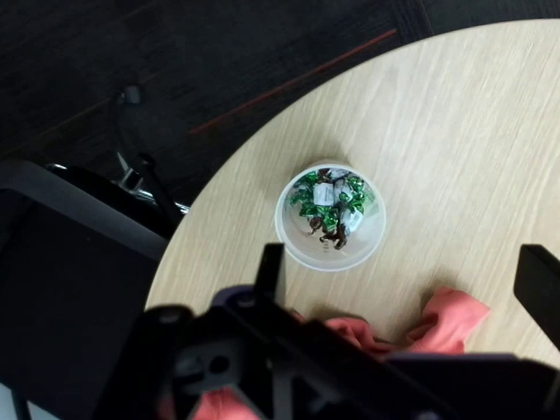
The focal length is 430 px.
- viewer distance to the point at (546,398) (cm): 7.2
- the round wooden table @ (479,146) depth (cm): 44.5
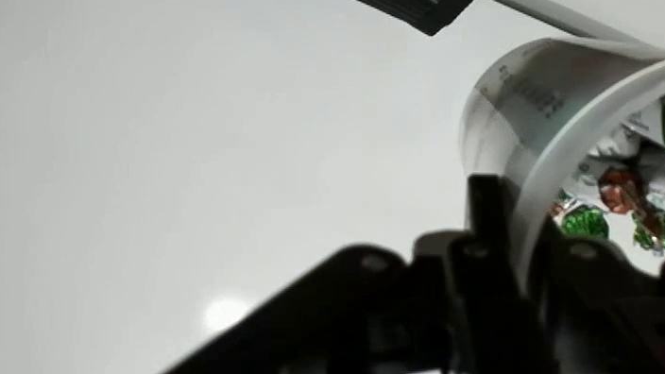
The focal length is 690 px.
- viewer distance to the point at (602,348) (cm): 10.4
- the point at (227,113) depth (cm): 111.0
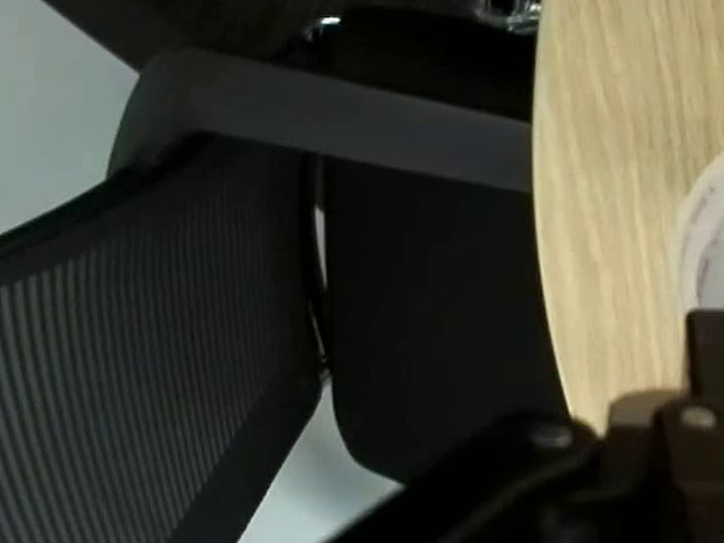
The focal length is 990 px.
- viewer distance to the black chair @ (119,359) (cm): 62.4
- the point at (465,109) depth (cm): 46.0
